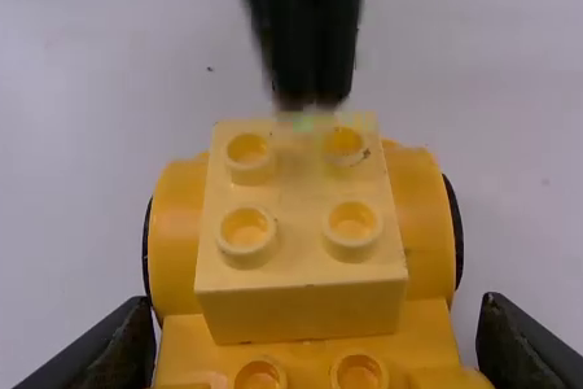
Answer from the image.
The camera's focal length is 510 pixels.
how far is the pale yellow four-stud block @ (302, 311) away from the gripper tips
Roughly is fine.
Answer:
2 cm
